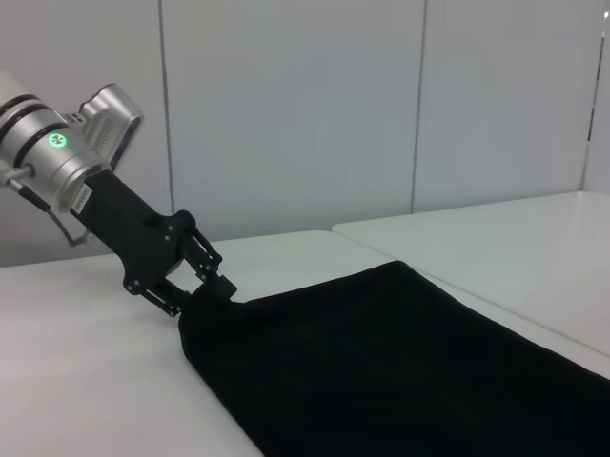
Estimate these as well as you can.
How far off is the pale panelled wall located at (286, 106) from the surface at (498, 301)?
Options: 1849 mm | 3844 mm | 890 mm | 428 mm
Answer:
428 mm
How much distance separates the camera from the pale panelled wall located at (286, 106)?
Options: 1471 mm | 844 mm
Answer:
844 mm
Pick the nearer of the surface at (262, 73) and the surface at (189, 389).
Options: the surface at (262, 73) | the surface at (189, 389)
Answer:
the surface at (189, 389)
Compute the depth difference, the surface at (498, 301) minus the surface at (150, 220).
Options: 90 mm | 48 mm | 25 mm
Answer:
90 mm
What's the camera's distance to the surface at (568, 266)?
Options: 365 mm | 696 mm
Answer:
696 mm
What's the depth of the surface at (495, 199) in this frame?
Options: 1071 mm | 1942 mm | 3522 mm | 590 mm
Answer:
1071 mm
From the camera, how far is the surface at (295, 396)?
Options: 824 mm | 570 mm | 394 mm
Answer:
394 mm
